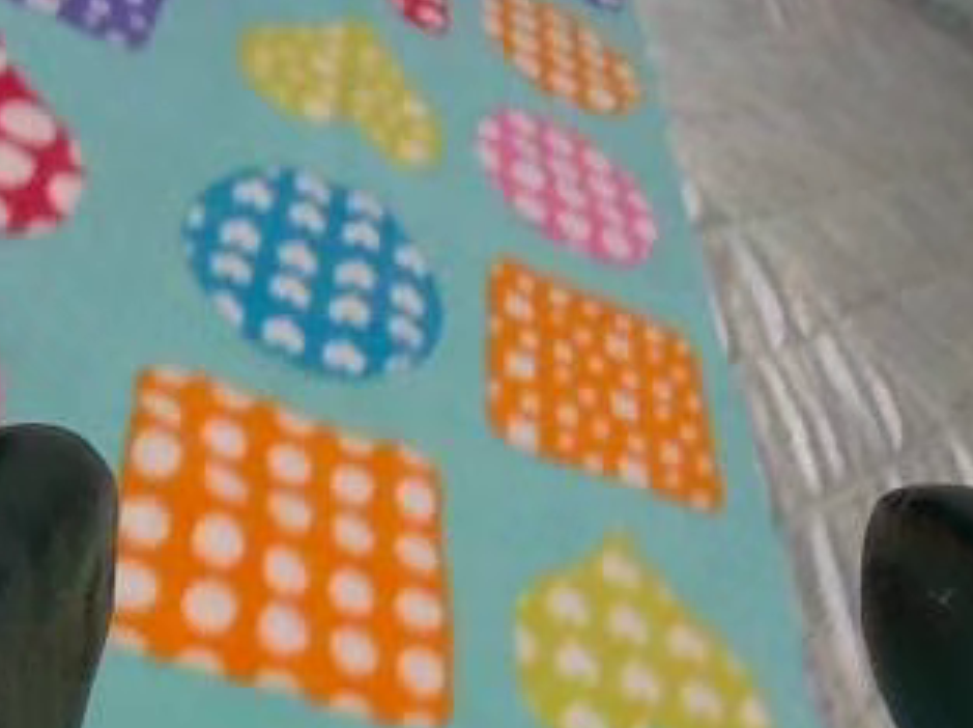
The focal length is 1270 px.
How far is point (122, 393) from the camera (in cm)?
49.1
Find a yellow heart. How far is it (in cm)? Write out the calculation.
Location: (324, 73)
Endpoints: (249, 31), (434, 118)
Span in pixels = √((434 - 249)² + (118 - 31)²) = 204 px
Real span ≈ 11.7 cm
Distance = focal length · real span / span in pixels = 1270 · 11.7 / 204 = 72.8 cm
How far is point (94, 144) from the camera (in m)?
0.581
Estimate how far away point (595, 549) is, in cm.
57.0
